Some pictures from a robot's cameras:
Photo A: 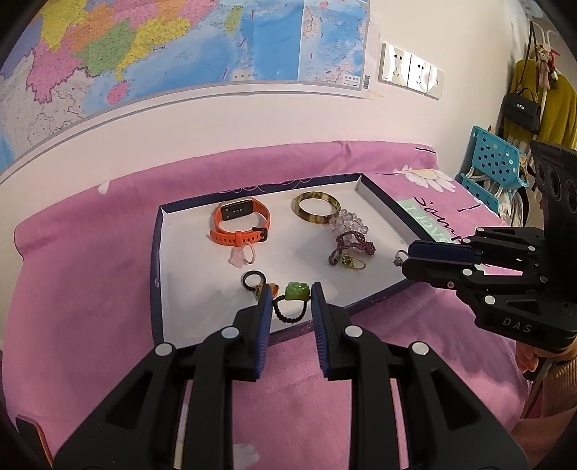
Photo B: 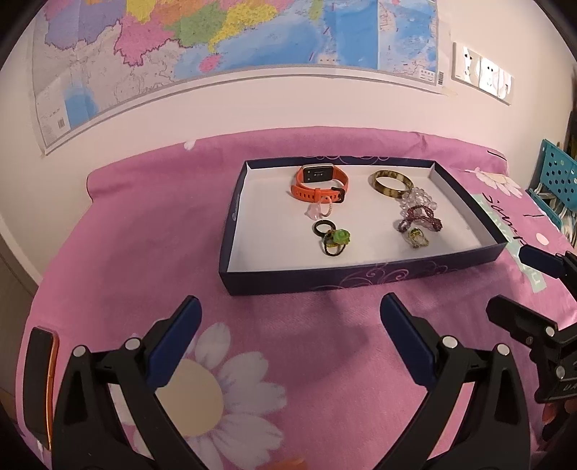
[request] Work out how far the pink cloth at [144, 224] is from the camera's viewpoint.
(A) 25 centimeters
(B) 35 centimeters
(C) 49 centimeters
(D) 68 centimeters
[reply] A
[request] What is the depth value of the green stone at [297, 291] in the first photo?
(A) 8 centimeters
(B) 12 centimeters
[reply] B
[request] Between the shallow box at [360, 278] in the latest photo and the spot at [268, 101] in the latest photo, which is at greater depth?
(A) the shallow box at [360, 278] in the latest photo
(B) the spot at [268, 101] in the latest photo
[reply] B
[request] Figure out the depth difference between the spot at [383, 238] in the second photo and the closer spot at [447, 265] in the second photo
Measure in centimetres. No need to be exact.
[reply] 5 centimeters
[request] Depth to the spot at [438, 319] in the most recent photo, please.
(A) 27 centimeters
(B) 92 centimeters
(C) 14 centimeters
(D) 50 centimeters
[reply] C
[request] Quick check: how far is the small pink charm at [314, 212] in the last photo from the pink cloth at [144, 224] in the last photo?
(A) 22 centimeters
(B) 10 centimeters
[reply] A
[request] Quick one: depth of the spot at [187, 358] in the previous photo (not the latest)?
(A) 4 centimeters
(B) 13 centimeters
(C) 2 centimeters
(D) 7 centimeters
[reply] D
